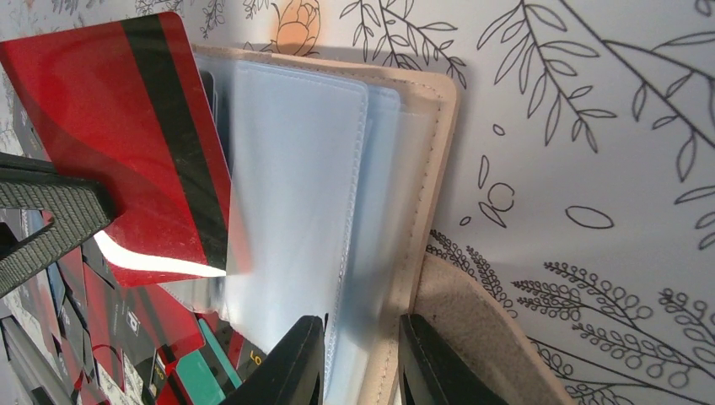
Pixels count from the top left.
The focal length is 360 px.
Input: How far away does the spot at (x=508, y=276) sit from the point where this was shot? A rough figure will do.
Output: 8 centimeters
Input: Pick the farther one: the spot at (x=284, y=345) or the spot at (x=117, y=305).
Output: the spot at (x=117, y=305)
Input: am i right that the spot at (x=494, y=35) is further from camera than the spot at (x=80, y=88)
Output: no
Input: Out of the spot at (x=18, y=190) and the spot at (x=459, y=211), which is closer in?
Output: the spot at (x=459, y=211)
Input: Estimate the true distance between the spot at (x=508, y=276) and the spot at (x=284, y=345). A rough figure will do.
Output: 5 centimeters
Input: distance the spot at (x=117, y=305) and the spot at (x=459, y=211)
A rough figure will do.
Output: 24 centimeters
